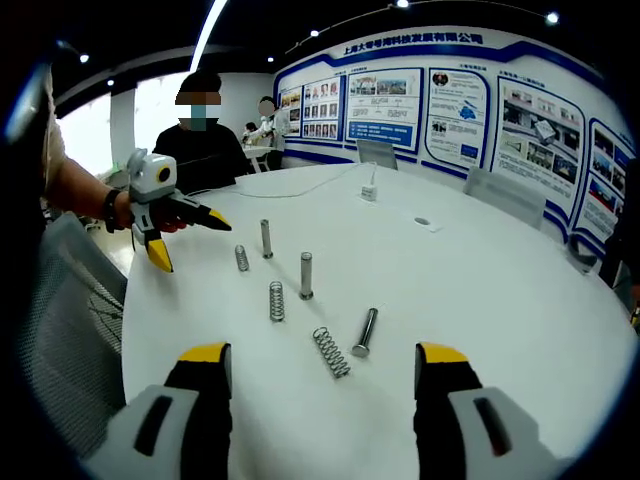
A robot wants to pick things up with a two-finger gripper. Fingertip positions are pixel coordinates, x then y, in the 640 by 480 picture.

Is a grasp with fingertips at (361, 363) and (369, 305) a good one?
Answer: Yes

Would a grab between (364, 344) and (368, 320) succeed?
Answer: No

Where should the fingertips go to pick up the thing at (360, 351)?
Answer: [[351, 328], [382, 335]]

